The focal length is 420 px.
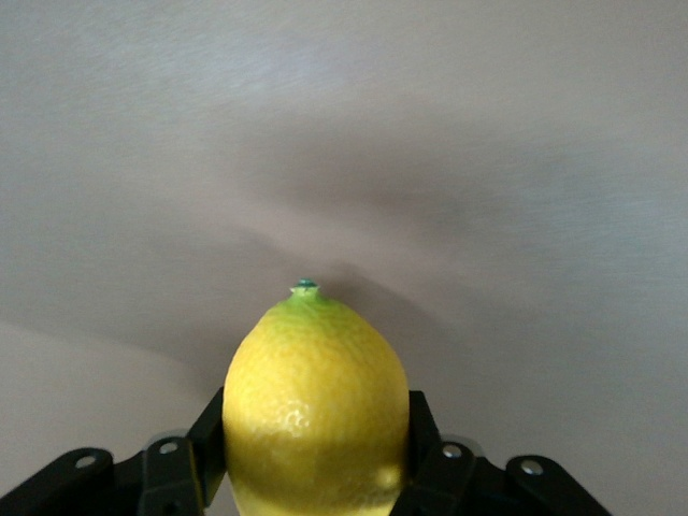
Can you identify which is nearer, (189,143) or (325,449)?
(325,449)

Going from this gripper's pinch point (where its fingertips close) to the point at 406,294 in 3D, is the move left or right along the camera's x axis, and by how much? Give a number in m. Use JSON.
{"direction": "right", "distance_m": 0.036}

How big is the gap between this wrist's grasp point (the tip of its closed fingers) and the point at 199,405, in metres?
0.07

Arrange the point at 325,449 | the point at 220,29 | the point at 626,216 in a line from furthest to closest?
1. the point at 626,216
2. the point at 220,29
3. the point at 325,449

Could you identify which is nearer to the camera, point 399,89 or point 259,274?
point 399,89

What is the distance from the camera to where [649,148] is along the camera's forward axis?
0.16 m

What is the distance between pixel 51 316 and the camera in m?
0.18

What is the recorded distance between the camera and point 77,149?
0.16m

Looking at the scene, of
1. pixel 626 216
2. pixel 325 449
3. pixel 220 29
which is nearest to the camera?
pixel 325 449

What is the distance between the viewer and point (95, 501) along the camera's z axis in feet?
0.33

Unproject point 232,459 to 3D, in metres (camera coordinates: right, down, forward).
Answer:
(-0.034, 0.059, 0.124)

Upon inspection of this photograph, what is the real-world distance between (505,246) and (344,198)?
0.07 metres

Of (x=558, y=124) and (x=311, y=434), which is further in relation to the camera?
(x=558, y=124)

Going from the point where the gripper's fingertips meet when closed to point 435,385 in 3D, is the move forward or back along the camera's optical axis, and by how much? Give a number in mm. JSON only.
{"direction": "forward", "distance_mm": 26}

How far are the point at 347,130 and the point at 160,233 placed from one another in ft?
0.28

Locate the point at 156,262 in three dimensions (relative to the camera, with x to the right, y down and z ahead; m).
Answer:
(-0.080, 0.000, 0.173)

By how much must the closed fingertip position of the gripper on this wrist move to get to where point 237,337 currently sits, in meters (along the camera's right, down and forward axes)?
(-0.038, -0.030, 0.019)

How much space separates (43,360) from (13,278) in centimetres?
4.0

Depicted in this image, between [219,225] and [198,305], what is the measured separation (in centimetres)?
3.8

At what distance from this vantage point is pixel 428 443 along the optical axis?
0.12m

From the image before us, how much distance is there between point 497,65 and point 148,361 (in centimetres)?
18.9

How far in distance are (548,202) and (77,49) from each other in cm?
18.5

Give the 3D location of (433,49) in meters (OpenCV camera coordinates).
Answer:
(0.031, -0.076, 0.148)

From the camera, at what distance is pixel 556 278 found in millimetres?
175

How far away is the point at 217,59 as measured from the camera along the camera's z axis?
14.9 cm

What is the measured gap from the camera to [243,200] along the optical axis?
0.17 meters

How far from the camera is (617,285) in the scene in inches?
6.91
